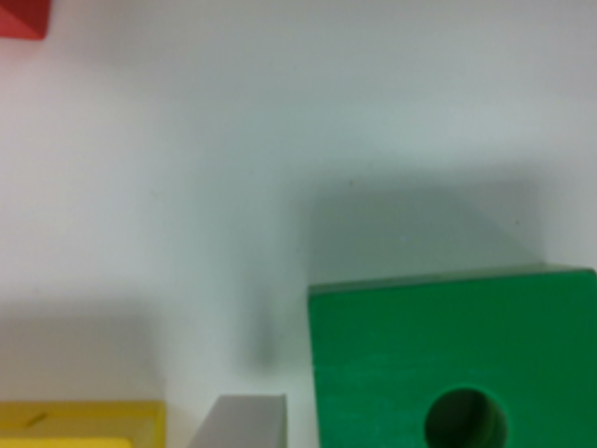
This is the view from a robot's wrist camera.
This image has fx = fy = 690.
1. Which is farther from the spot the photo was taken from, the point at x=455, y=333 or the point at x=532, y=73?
point at x=532, y=73
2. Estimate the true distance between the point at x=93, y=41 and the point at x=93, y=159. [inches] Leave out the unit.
1.1
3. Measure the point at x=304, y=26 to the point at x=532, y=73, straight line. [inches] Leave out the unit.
2.1
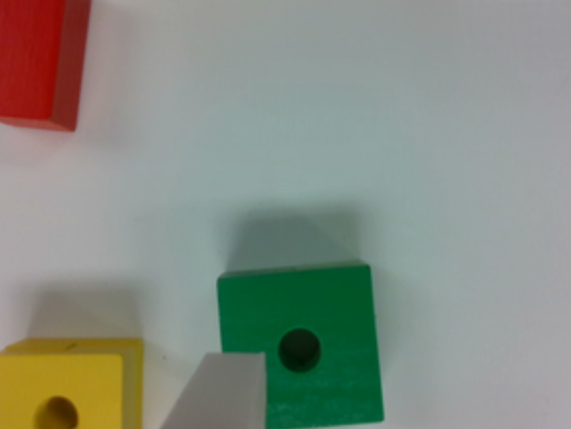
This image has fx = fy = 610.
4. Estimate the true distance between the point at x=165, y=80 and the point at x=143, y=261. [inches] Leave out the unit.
2.9
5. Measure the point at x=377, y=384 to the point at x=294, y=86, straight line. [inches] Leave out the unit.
4.8
